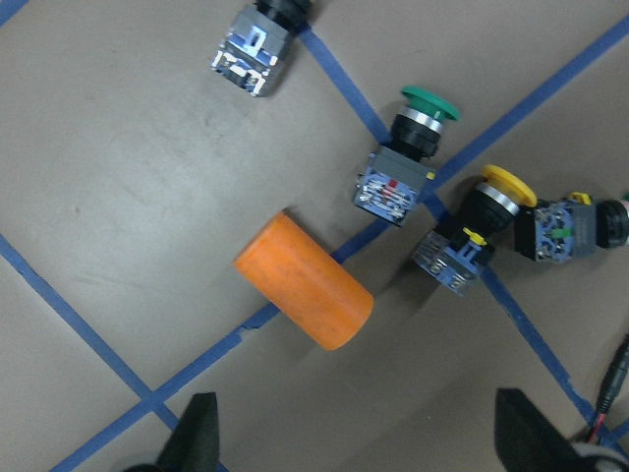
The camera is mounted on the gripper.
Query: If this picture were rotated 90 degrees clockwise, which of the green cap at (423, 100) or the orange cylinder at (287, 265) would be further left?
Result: The orange cylinder
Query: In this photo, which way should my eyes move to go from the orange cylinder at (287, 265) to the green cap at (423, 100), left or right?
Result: Right
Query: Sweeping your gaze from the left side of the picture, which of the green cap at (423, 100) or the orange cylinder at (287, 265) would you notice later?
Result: The green cap
